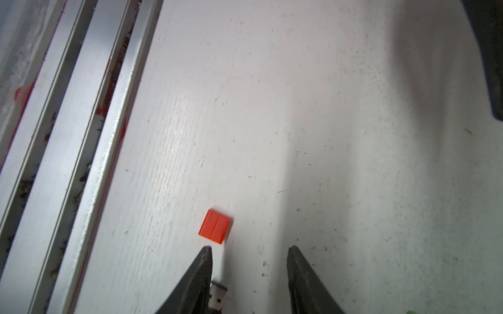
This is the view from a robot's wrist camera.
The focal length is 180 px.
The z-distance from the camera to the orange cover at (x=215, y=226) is 11.7 cm.
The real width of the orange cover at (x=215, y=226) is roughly 1.8 cm.
